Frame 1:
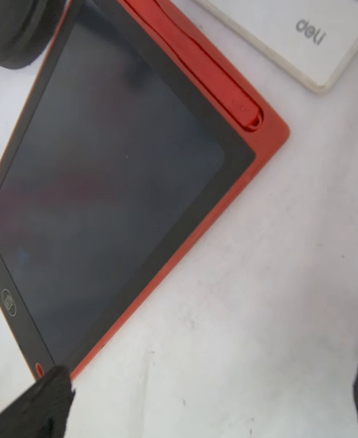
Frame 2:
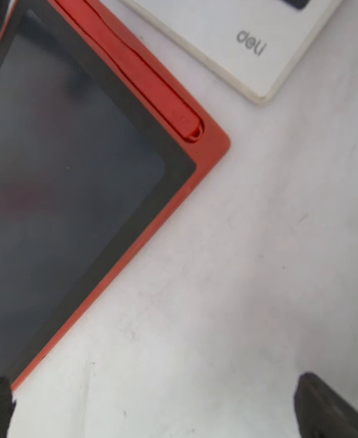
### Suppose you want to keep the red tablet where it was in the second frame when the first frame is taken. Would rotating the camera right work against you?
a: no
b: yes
a

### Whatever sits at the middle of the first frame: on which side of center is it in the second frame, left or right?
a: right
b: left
b

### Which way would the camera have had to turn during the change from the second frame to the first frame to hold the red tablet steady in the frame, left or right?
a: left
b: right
b

